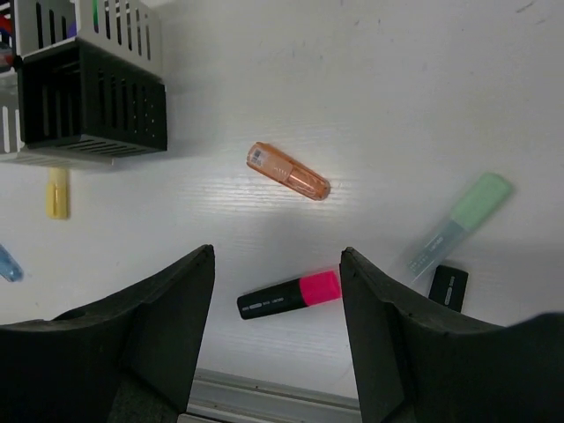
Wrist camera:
Between point (92,323) and point (430,239), the one more in the foreground is point (92,323).
Straight-line distance, point (352,189) to point (179,107): 0.213 m.
Measured from the camera, the farther of point (402,48) and point (390,320) is point (402,48).
